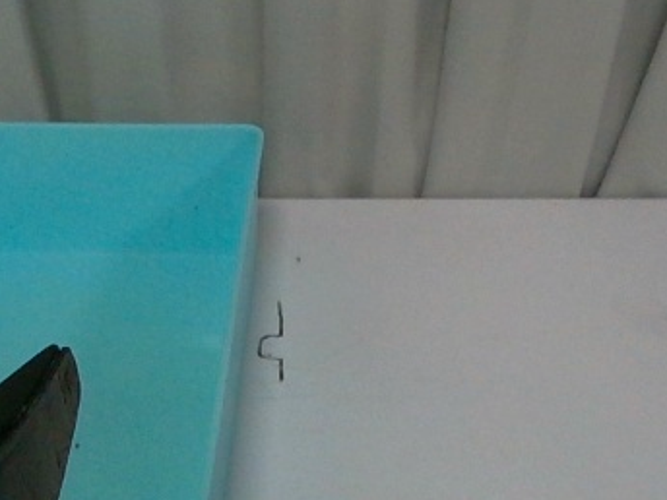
Subtracting the depth of point x=243, y=431 from that of point x=82, y=74 gives 3 in.
Measured from the camera, point x=47, y=64 is 20 in away.
When point x=64, y=76 and point x=524, y=431 are compared by camera distance, the farther is point x=64, y=76.
The depth of point x=167, y=119 is 20 in.
